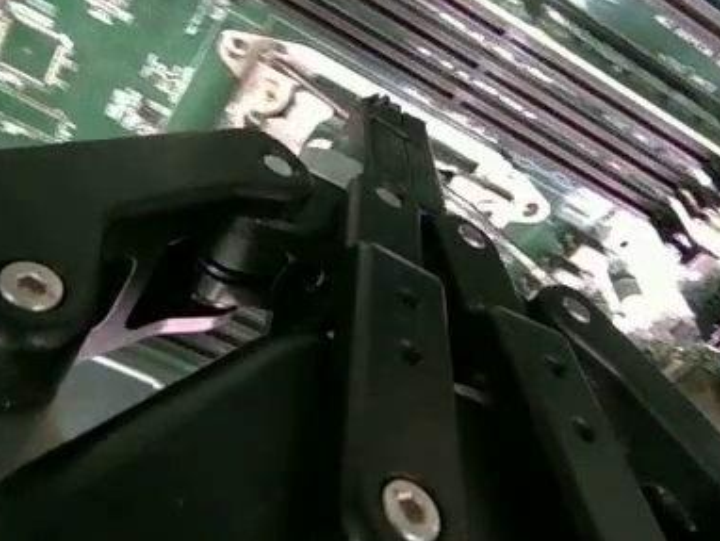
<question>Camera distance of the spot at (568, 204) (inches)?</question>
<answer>Estimated at 8.4 in.</answer>
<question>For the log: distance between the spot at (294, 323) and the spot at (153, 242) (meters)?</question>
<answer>Estimated: 0.023 m.</answer>
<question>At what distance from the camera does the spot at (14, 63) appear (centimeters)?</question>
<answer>18.4 cm from the camera.</answer>
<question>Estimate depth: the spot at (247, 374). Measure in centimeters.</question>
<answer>Looks like 8.2 cm.</answer>
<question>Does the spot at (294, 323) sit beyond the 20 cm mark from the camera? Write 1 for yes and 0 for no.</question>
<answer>0</answer>
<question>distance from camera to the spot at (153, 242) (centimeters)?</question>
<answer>9.7 cm or so.</answer>
